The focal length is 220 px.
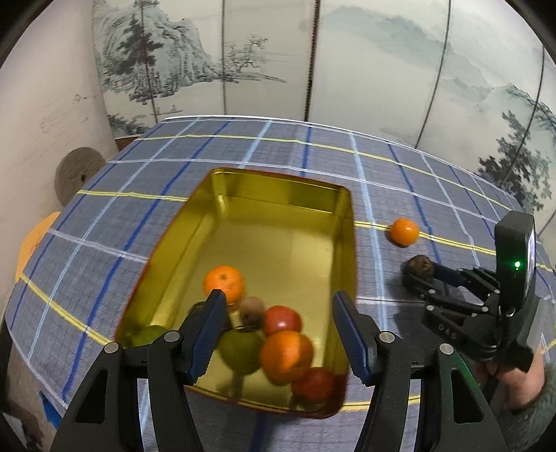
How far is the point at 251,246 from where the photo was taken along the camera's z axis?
0.242 m

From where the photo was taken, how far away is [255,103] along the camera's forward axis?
0.902m

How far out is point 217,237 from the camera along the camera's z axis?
247mm

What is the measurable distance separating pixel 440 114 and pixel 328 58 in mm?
496

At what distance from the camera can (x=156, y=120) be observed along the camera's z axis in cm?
111.0

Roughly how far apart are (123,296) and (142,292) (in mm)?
64

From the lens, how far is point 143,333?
0.136 meters

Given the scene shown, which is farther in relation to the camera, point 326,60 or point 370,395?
point 326,60

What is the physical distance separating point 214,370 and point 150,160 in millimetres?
400

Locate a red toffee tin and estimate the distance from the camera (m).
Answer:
(277, 181), 0.264 m

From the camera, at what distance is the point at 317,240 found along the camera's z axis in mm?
253

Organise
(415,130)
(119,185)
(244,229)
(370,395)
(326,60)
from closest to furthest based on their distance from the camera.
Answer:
1. (370,395)
2. (244,229)
3. (119,185)
4. (326,60)
5. (415,130)

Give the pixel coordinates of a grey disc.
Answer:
(79, 174)

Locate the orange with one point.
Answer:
(404,232)

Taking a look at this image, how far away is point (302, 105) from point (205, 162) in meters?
0.608

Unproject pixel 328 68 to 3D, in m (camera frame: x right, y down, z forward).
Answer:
(0.184, -0.587, 0.639)

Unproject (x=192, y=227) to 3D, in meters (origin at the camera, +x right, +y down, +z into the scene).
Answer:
(-0.098, 0.001, 0.237)

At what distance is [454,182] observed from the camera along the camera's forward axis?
401mm

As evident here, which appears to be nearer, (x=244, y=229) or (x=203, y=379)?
(x=203, y=379)

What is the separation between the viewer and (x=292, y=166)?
36.3 centimetres

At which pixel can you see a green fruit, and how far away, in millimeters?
[240,351], 137 millimeters

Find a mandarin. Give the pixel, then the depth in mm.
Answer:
[224, 282], 179 mm
